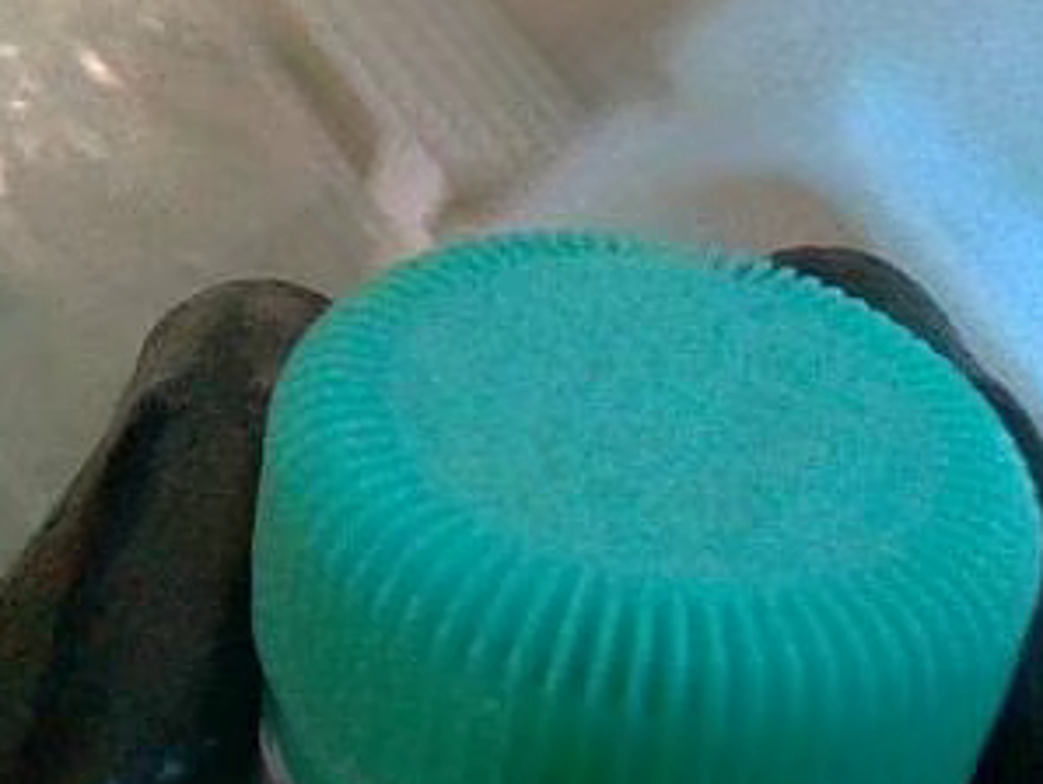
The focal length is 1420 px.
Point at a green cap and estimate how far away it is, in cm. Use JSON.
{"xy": [645, 547], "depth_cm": 5.6}
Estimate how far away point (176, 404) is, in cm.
7.0
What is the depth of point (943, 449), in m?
0.06
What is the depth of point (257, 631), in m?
0.06
